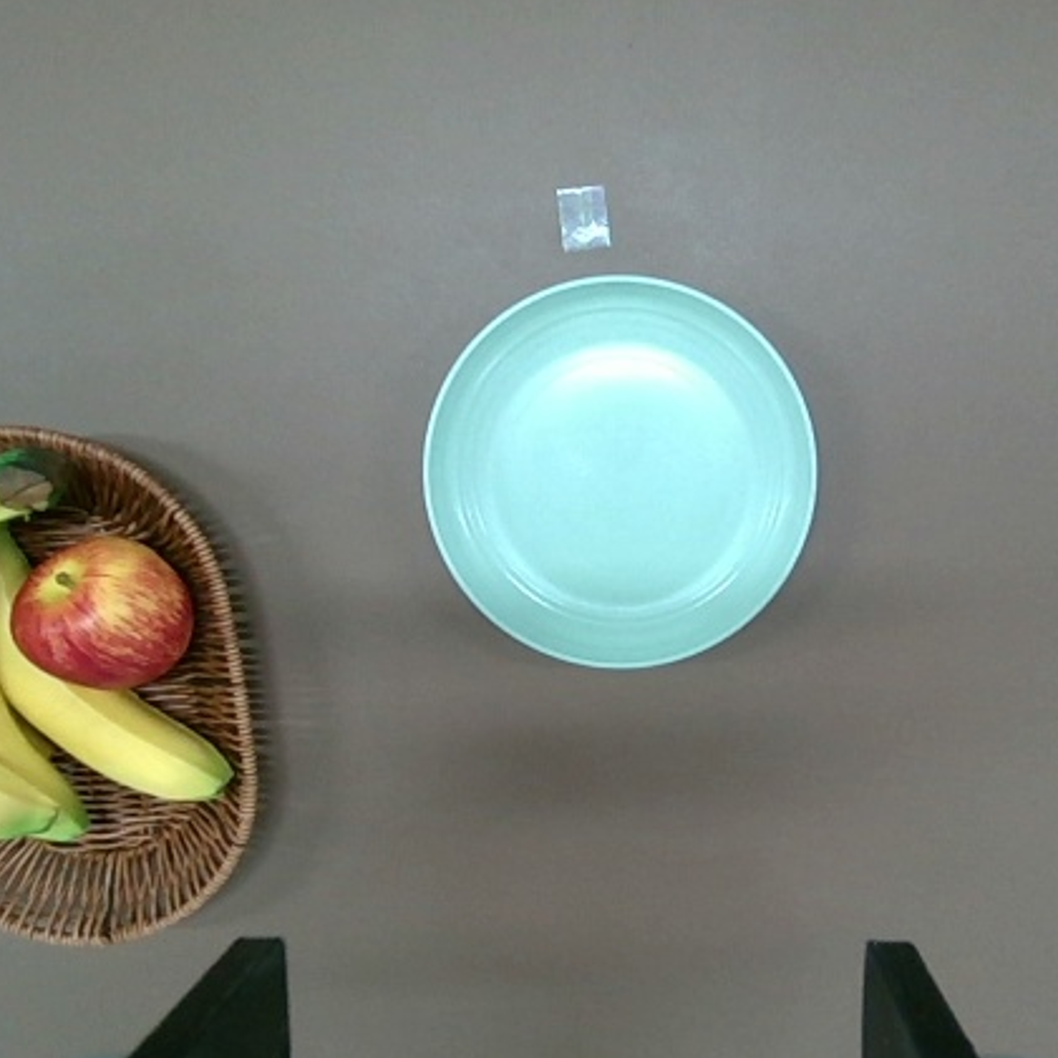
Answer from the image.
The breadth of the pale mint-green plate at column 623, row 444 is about 19.6 cm.
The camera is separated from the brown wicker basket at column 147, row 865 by 54.1 cm.
